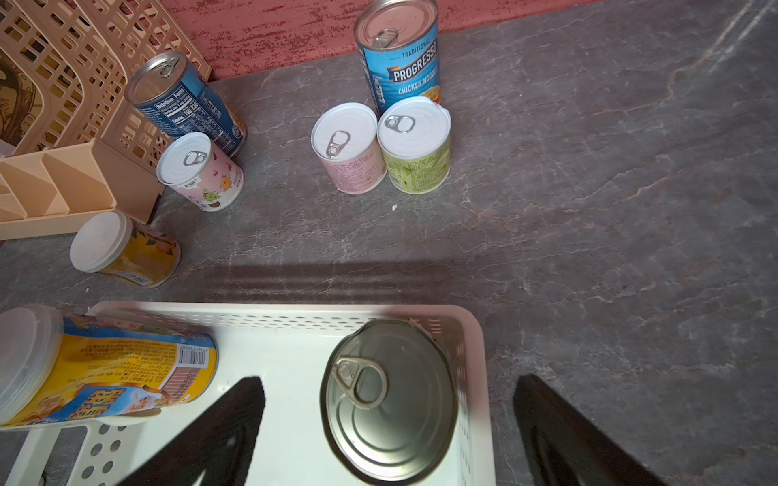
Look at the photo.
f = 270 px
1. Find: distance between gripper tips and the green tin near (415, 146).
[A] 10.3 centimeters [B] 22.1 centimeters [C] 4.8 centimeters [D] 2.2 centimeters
B
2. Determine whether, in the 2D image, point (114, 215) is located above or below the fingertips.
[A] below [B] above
B
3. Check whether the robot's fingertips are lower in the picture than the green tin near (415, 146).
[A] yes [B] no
A
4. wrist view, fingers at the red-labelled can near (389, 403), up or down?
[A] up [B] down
B
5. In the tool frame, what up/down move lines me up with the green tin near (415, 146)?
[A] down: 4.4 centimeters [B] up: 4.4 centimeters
B
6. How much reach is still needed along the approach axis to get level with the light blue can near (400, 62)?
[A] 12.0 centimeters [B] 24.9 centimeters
B
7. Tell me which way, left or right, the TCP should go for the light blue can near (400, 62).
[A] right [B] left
A
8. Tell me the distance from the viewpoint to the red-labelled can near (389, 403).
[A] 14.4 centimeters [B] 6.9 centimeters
A
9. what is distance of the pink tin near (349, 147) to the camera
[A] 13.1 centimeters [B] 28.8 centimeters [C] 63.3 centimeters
B
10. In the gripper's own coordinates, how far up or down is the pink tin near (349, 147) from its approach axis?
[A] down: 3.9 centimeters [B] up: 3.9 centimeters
B
